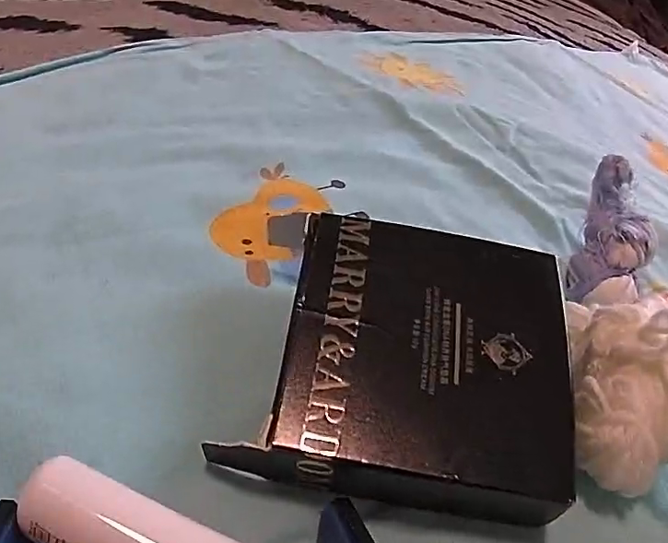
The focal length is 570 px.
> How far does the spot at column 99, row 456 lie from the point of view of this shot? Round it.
Depth: 12 centimetres.
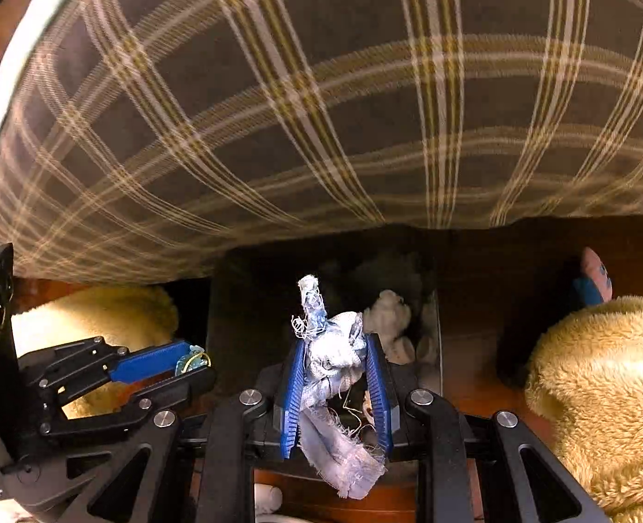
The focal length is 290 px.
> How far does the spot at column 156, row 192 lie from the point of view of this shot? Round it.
Depth: 10 centimetres.
